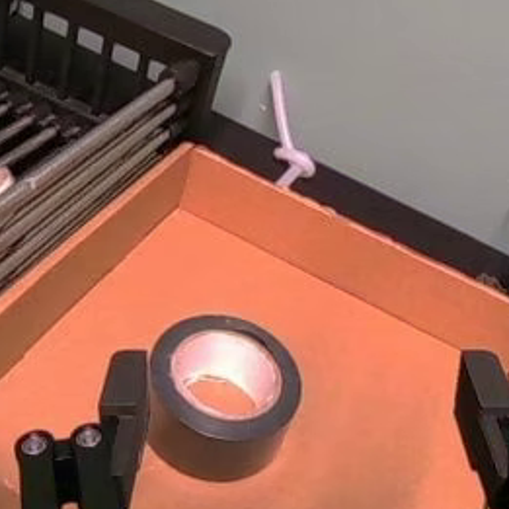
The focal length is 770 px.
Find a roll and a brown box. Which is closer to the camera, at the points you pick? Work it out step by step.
Roll: at (227, 387), depth ≈ 31.7 cm
Brown box: at (375, 318), depth ≈ 38.0 cm
Compare the depths: 31.7 < 38.0
Answer: roll
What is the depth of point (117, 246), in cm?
35.4
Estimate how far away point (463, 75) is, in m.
0.440
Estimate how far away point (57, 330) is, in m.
0.320
